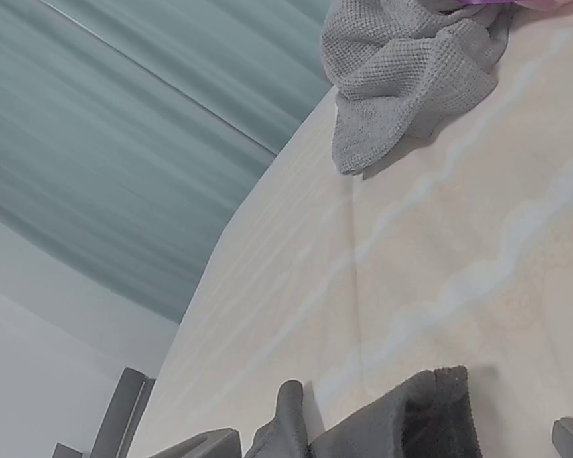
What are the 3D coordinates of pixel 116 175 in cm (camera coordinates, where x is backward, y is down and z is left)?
(-199.3, -31.0, 99.3)

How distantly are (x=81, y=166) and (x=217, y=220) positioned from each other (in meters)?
0.888

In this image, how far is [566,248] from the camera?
7.6 cm

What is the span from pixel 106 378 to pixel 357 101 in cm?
255.6

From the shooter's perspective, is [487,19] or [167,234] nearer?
[487,19]

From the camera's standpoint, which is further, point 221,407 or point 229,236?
point 229,236

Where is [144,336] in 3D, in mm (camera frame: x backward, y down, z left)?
(-2539, 772, 1100)

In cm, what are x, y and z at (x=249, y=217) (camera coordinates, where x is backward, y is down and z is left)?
(-80.2, -2.6, 8.6)

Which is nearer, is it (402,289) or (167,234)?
(402,289)

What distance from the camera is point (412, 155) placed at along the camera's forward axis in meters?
0.206

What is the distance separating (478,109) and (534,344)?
0.142 meters

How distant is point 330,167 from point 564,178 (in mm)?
288

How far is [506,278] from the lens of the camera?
92mm

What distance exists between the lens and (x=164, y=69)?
1.557 metres

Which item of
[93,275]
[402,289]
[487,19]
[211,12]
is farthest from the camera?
[93,275]

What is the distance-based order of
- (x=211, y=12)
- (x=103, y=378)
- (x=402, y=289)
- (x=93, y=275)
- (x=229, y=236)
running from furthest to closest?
(x=93, y=275) > (x=103, y=378) > (x=211, y=12) > (x=229, y=236) > (x=402, y=289)

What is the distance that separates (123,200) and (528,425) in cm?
229.5

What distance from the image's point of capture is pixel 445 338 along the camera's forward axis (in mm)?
102

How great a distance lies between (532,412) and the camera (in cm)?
6.2

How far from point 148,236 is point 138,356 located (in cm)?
89.3

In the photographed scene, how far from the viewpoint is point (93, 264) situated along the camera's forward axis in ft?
7.996

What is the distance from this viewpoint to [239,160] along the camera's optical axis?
5.793 feet

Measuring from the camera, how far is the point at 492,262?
0.101 metres
